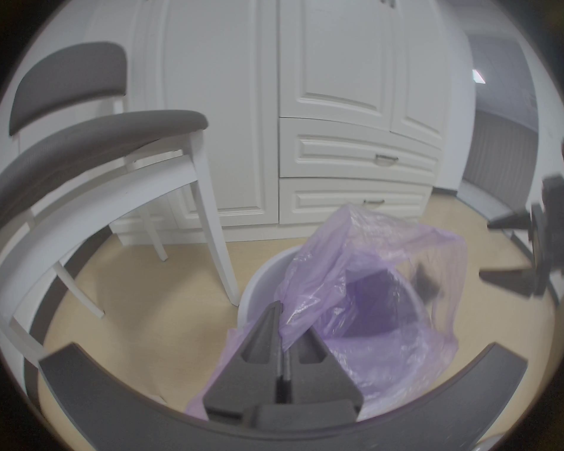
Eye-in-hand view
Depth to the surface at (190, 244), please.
0.599 m

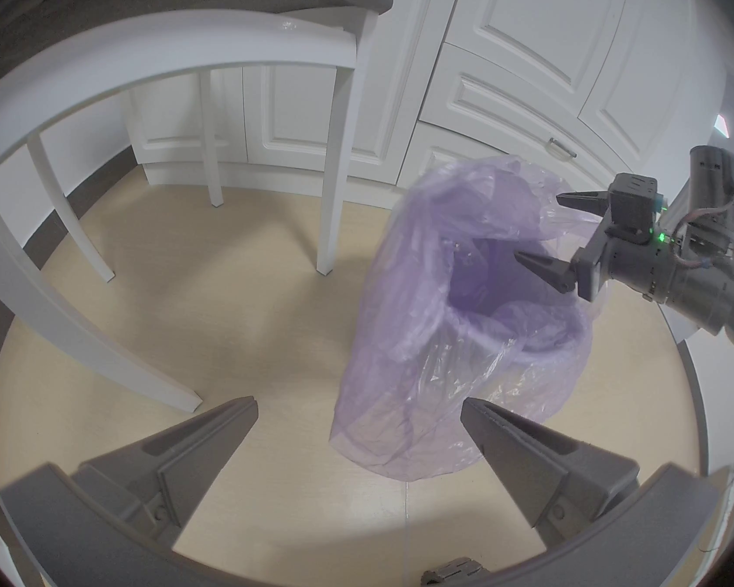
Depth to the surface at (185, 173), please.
0.506 m

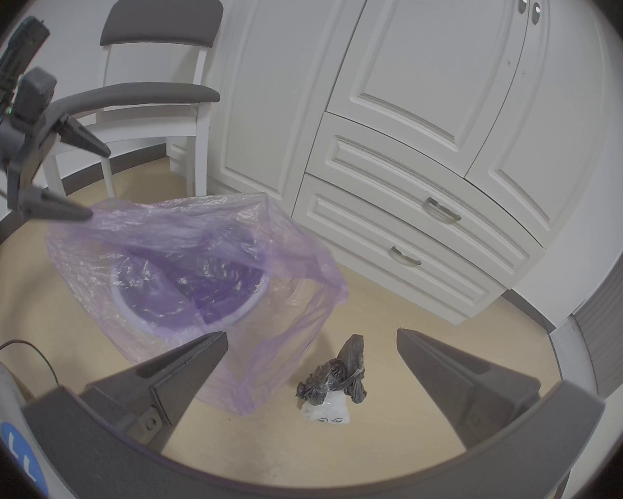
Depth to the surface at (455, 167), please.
0.354 m

